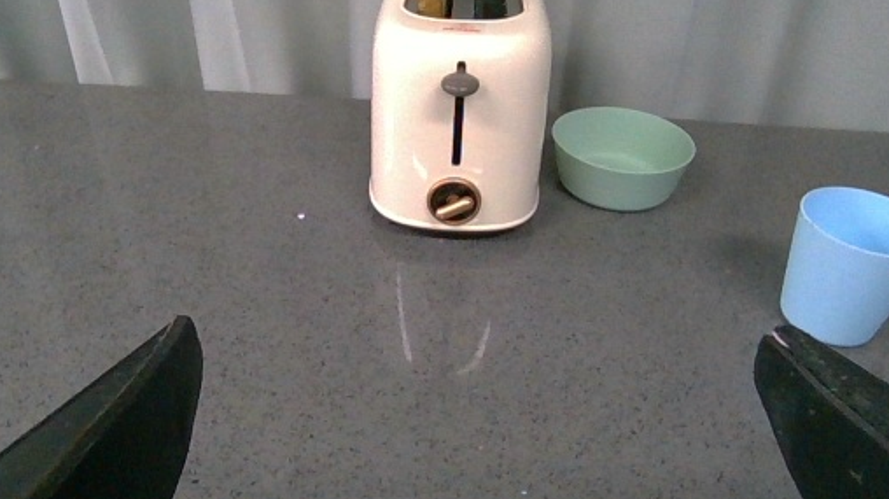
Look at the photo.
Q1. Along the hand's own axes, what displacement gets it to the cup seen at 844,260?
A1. 10.0 in to the right; 6.8 in down; 10.5 in forward

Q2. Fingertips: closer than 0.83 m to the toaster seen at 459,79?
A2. yes

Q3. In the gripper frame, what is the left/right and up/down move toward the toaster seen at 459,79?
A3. 0.9 in to the right; 3.5 in down

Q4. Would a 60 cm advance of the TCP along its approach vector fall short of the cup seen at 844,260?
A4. no

